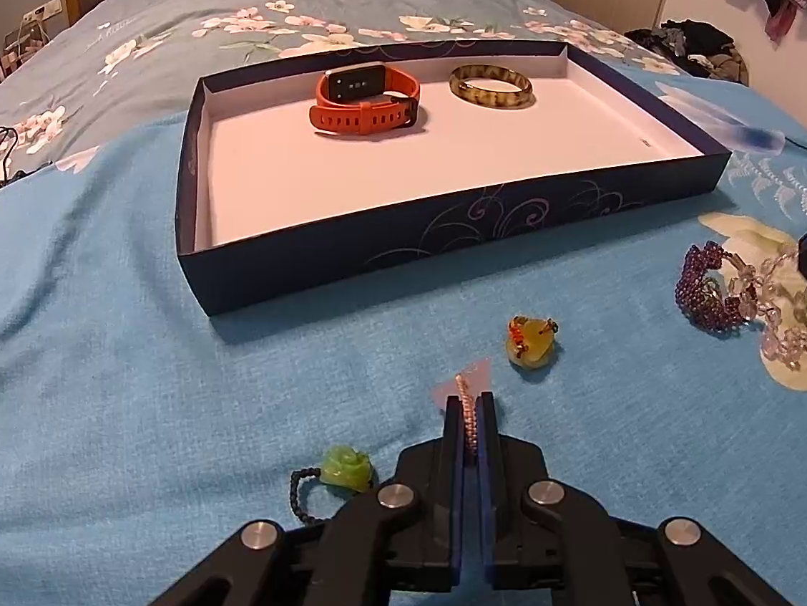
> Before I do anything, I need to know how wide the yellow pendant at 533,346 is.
1.8 centimetres
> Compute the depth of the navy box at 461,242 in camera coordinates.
18.4 centimetres
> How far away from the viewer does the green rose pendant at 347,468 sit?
11.3 centimetres
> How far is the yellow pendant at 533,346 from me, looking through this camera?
14.9 centimetres
